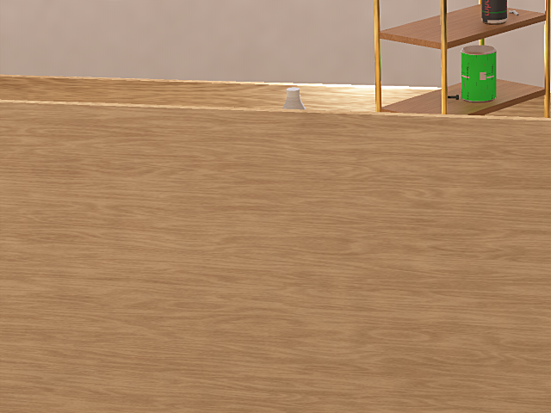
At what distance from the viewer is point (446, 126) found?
3.84 meters

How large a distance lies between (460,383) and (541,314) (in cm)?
22.5

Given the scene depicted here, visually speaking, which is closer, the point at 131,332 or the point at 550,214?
the point at 550,214

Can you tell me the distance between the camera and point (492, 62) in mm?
4231

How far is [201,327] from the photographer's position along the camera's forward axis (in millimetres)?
4107

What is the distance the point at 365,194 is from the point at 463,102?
443 millimetres

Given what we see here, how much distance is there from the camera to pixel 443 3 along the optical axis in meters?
4.04

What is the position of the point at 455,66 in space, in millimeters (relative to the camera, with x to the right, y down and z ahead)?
(674, -522, 7517)

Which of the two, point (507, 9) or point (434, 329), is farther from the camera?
point (507, 9)

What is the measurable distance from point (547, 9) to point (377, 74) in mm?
402

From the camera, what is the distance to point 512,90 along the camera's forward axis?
14.238 ft

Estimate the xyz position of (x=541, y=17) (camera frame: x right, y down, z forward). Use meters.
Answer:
(0.568, -0.403, 4.289)

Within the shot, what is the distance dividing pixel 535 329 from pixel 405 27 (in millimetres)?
726

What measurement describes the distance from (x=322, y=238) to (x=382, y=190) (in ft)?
0.53

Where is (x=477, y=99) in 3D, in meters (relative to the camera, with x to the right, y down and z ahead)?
(0.426, -0.226, 4.246)

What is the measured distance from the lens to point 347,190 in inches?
154.95

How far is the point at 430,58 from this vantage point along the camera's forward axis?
7561 mm

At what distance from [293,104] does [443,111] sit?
0.53 m

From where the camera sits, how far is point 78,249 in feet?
13.53

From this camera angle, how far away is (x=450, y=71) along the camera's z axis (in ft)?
24.72
